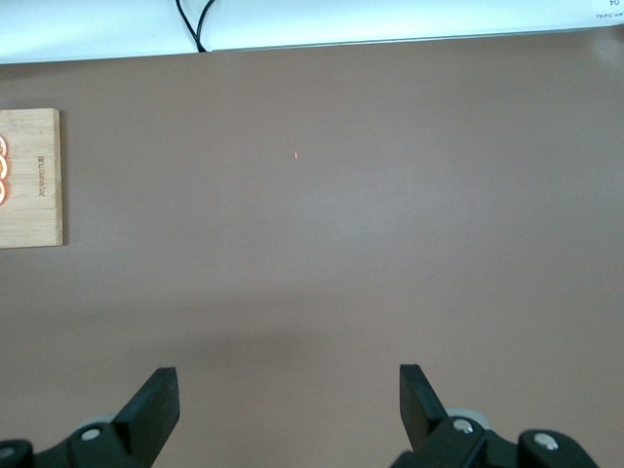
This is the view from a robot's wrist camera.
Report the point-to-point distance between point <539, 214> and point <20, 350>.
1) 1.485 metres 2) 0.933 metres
2
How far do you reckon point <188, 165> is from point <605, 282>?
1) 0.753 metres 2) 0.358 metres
1
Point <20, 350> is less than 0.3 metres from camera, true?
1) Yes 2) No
2
